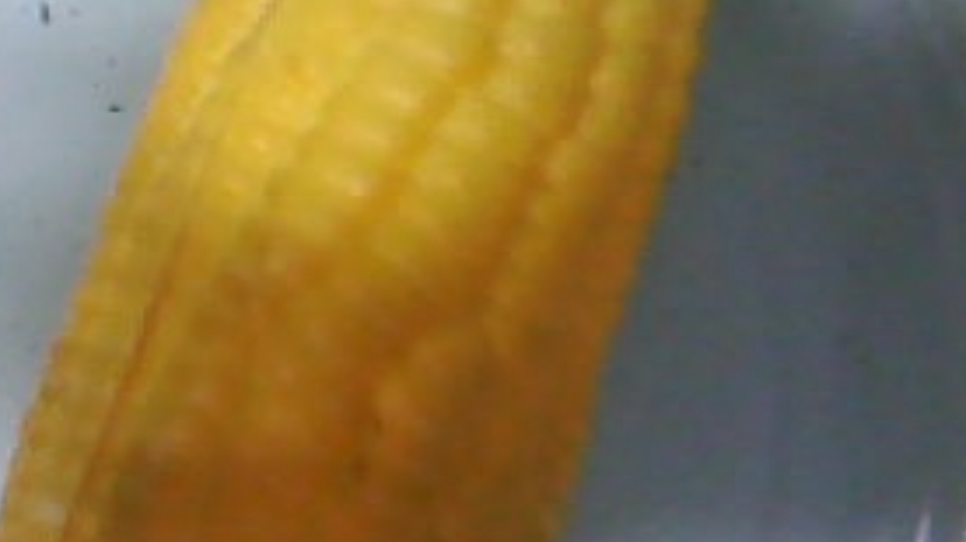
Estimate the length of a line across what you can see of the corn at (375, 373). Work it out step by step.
Actual size ≈ 4.3 cm
Edge pixels: (86, 276), (584, 443)
Apparent size = √((584 − 86)² + (443 − 276)²) = 525 px
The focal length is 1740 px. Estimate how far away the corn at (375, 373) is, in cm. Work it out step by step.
Depth = focal length × actual size ÷ apparent size = 1740 × 4.3 ÷ 525 = 14.3 cm
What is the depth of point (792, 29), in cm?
17.5
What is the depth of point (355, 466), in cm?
13.0
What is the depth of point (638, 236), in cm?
13.9
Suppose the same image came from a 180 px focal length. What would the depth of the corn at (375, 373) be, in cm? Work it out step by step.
Depth = focal length × actual size ÷ apparent size = 180 × 4.3 ÷ 525 = 1.5 cm
